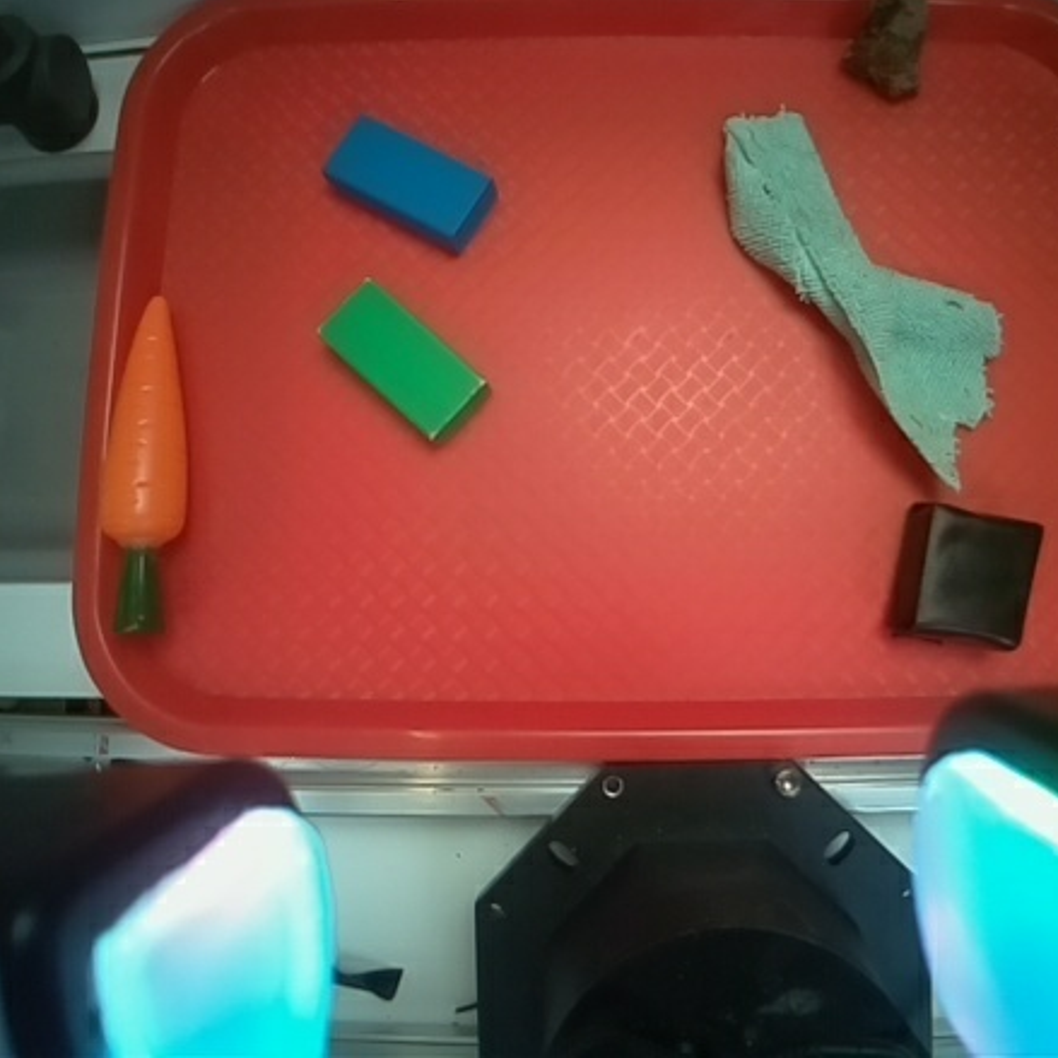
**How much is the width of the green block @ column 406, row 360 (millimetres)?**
Approximately 30 mm.

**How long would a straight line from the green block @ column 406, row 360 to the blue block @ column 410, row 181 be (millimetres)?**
The distance is about 70 mm.

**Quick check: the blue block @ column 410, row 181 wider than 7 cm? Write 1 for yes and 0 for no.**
0

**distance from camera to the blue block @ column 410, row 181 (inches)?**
Close to 11.7 in.

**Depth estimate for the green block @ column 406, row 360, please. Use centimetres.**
Approximately 29.0 cm.

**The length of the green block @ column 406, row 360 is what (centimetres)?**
Approximately 6.2 cm.

